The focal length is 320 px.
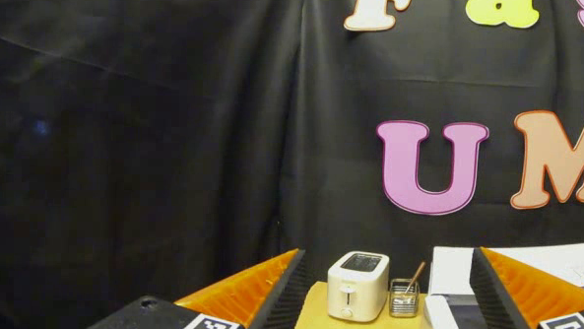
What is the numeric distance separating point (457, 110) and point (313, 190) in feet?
1.668

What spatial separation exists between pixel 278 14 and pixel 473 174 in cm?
84.6

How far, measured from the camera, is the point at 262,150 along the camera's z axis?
94.2 cm

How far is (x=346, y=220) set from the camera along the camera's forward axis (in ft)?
3.065

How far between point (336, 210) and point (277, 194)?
19.4cm

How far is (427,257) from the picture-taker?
2.681 feet

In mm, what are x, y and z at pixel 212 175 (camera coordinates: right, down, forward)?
(-202, 38, 778)

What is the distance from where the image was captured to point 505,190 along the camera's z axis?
69.6 cm

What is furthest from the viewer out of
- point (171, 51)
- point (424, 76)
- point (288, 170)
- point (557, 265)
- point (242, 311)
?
point (288, 170)

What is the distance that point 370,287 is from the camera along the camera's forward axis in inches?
25.81

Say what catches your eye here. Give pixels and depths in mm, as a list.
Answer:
- toaster (357, 286): 656 mm

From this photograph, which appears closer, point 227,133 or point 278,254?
point 227,133

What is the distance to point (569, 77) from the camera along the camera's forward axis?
57.8 cm

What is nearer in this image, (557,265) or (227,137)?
(557,265)

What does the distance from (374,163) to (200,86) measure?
534mm

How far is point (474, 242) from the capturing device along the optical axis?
2.443 ft

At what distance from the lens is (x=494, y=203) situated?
0.712 meters

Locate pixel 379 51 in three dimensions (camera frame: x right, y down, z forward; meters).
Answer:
(0.260, -0.394, 0.884)
